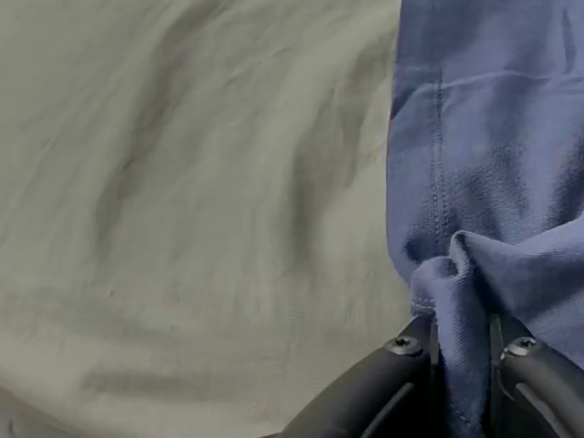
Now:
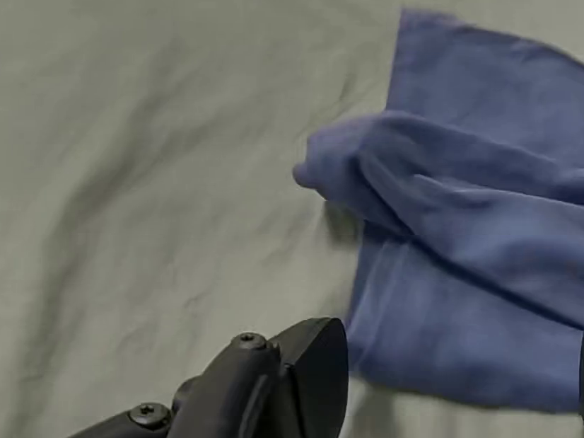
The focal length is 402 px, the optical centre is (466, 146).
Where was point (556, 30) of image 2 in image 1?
out of view
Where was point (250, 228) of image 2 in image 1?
[317, 8]
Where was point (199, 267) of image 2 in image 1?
[280, 35]
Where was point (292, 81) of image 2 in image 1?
out of view
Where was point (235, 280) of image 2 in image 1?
[309, 34]
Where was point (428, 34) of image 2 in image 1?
out of view
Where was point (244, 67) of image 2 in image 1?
out of view
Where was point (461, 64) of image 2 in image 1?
out of view
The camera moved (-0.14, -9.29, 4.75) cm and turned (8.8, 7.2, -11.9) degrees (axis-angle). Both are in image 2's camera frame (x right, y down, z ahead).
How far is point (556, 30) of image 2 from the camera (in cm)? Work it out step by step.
In image 1: out of view, so can't triangulate
Estimated depth: about 40.9 cm
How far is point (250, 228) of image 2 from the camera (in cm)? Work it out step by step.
In image 1: (317, 8)
Lens distortion: too large to triangulate
Estimated depth: about 14.6 cm
